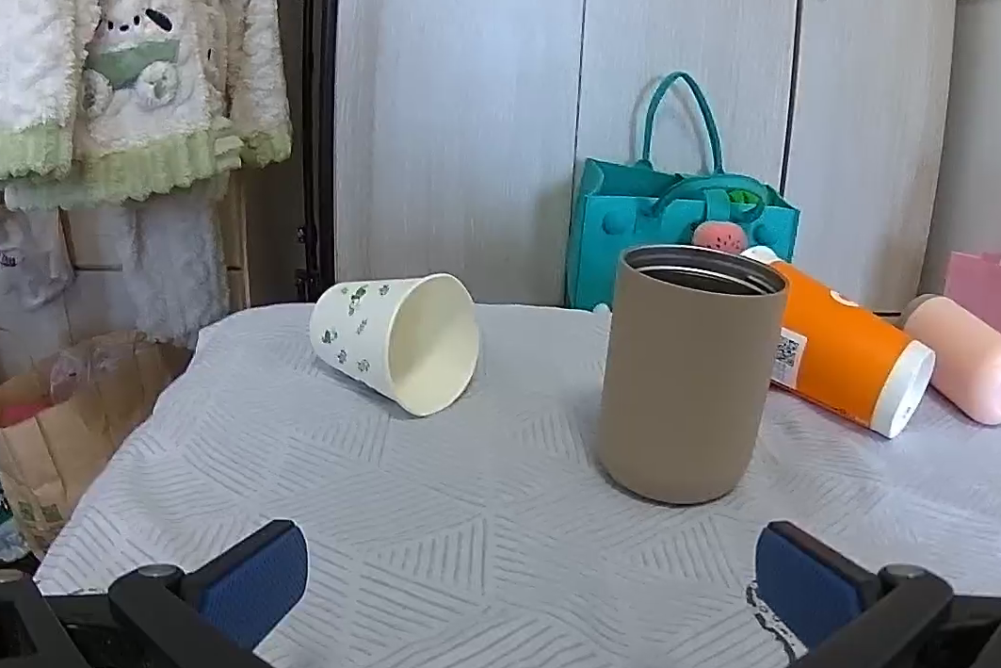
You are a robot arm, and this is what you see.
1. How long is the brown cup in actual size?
11.9 cm
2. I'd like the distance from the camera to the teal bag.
82.7 cm
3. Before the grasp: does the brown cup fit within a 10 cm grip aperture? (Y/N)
Y
